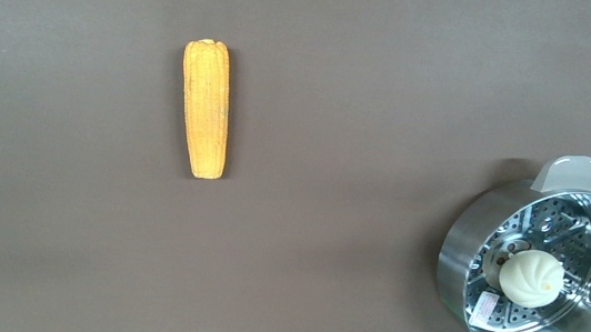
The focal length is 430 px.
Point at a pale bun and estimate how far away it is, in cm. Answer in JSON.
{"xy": [530, 274], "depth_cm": 55.5}
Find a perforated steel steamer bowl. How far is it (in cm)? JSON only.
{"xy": [461, 267], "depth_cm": 53.0}
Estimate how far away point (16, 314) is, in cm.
57.9
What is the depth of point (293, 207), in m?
0.56
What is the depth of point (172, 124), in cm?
52.0
